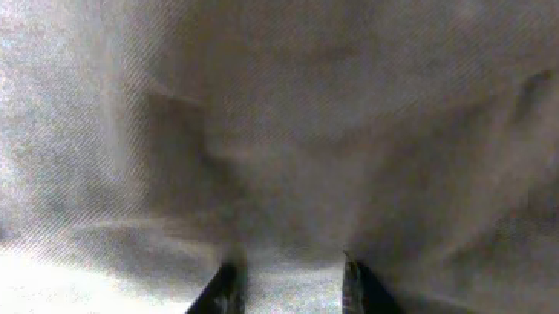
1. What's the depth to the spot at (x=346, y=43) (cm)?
8.0 centimeters
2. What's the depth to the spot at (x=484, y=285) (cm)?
9.2 centimeters
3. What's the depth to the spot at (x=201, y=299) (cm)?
7.9 centimeters
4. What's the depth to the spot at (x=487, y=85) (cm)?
7.9 centimeters
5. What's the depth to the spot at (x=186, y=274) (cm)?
9.9 centimeters
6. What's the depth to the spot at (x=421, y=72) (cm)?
8.0 centimeters
